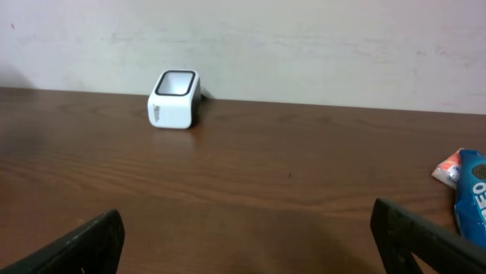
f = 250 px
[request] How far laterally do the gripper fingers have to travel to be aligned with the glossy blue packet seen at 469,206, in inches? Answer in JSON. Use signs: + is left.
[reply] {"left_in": -10.6}
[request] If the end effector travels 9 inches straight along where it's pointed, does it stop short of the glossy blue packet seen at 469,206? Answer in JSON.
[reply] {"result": false}
